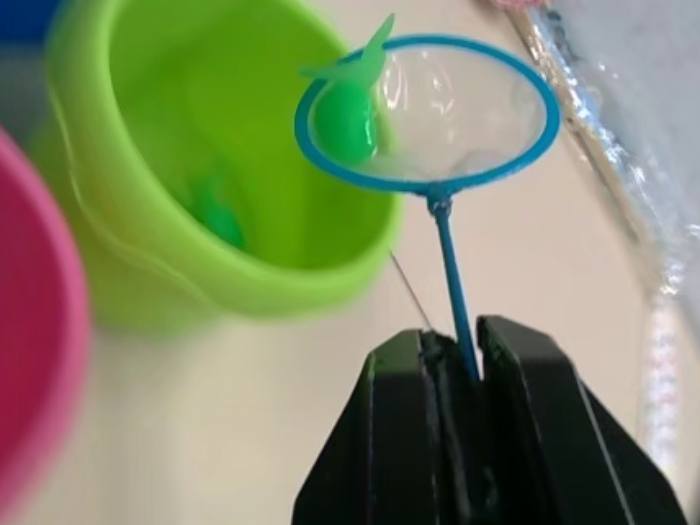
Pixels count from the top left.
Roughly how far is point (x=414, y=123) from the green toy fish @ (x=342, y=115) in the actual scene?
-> 2.1 centimetres.
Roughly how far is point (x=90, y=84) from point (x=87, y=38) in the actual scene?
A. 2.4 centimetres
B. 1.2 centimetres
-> B
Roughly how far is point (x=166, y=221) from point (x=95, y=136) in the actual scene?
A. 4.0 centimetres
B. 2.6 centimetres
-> B
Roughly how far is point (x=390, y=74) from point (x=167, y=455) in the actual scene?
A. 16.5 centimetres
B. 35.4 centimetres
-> A
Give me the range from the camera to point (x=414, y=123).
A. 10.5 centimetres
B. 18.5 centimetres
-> B
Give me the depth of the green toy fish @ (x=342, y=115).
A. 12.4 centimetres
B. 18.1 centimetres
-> B
